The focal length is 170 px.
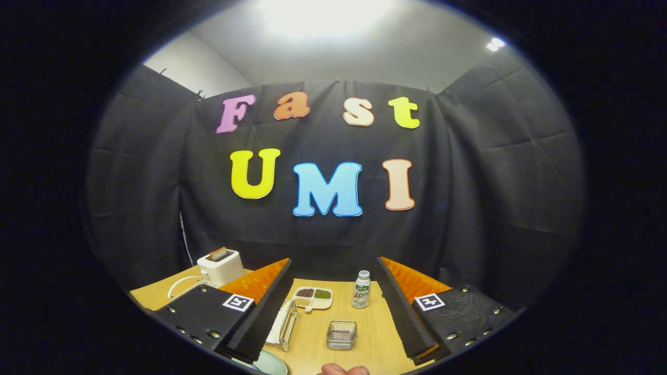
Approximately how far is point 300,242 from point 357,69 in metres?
1.650

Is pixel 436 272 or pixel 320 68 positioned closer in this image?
pixel 436 272

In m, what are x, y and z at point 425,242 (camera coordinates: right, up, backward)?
(0.487, -0.312, -0.835)

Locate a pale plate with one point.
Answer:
[272,364]

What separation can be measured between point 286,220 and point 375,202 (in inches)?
18.37

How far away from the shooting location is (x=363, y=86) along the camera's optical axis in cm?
89.2

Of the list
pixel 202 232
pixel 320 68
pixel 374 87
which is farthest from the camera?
pixel 320 68

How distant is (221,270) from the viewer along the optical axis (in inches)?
19.14

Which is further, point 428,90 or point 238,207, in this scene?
point 428,90

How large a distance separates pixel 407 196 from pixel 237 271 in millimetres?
941

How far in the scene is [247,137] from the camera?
0.845 meters

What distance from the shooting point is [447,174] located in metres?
0.820

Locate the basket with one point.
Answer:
(341, 334)

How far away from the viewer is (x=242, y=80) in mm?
1182

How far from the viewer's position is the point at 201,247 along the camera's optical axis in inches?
30.57

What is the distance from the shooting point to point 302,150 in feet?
2.809

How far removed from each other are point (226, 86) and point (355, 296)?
2.006 meters

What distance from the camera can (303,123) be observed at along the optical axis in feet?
2.834

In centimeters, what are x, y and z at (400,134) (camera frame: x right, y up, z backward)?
(34.9, 39.3, -87.1)

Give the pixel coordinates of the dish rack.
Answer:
[283, 324]
